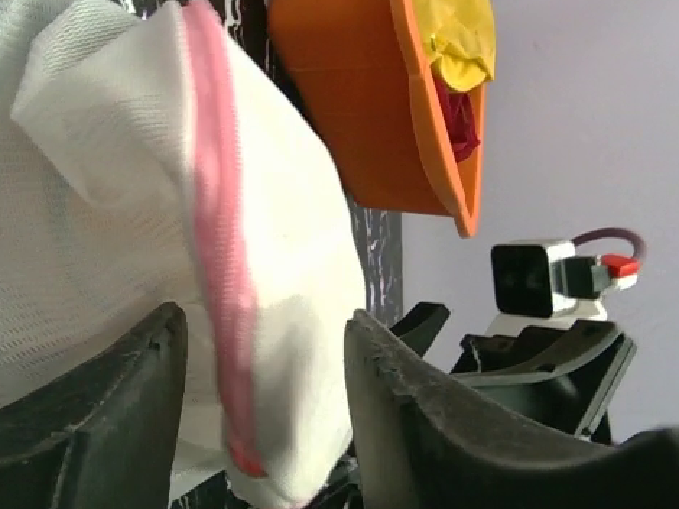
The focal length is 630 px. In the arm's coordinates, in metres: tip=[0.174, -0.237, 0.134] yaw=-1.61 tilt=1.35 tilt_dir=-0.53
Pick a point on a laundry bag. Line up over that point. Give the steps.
Laundry bag: pixel (65, 172)
Spot straight below the gripper: (263, 321)
Gap right in the image ≈ -0.036 m
Gap up in the image ≈ 0.032 m
Image right, in the arm's axes = (cos(yaw), sin(yaw)) = (cos(-1.61), sin(-1.61)) = (-0.039, -0.999)
Image up, in the arm's axes = (-sin(yaw), cos(yaw)) = (0.999, -0.039)
Move = gap right · image right + gap up · image up = -0.036 · (-0.039, -0.999) + 0.032 · (0.999, -0.039) = (0.033, 0.035) m
Goal = tip + move = (0.174, -0.237) + (0.033, 0.035) = (0.207, -0.202) m
Length of the move = √(0.033² + 0.035²) = 0.048 m
Lined up before moving (within 0.02 m)? 0.048 ≥ 0.02, so no
